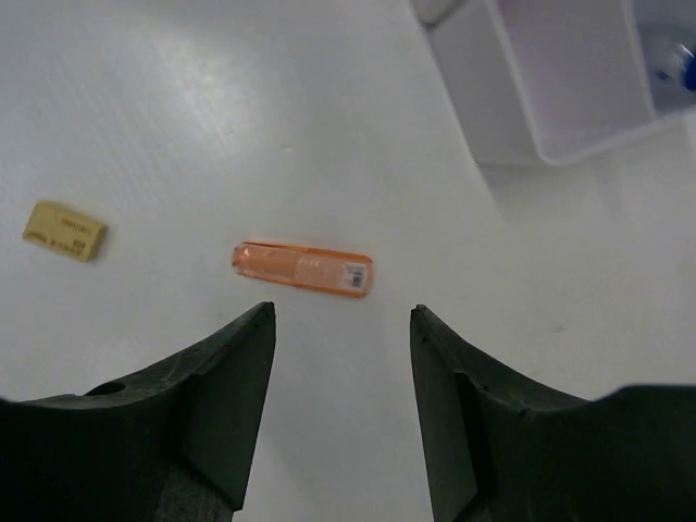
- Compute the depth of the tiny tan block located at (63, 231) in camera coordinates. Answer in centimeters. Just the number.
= 22.3
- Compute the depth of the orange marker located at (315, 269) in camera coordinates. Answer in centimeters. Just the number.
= 25.6
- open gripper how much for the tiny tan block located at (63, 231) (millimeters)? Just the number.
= 24
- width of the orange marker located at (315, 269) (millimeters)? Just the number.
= 24
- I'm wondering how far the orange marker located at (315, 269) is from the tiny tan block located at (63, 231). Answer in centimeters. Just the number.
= 13.6
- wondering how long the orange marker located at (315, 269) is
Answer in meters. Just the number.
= 0.084
